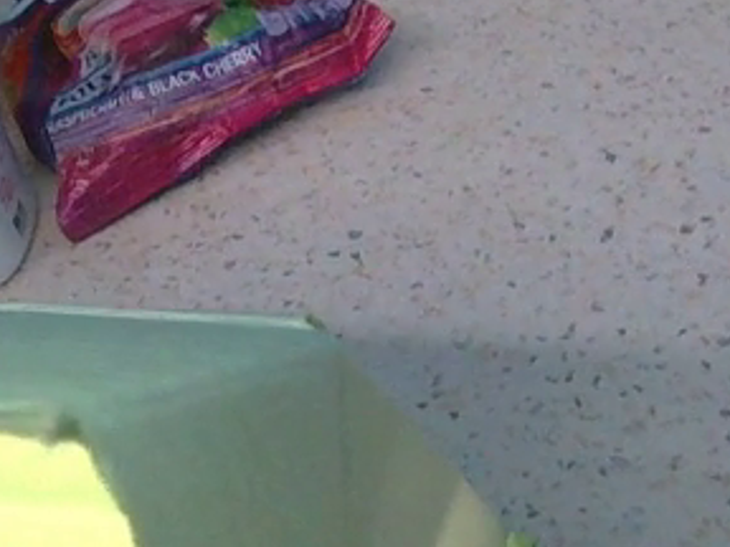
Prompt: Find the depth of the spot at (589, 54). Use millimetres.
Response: Depth: 332 mm.

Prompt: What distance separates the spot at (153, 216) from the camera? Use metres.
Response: I'd estimate 0.322 m.

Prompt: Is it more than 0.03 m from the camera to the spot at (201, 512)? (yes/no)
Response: yes

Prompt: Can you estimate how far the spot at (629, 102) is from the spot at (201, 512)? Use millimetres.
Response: Best guess: 275 mm.

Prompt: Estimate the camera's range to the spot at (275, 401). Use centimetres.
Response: Approximately 7.5 cm.

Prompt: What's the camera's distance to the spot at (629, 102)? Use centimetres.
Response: About 31.2 cm.

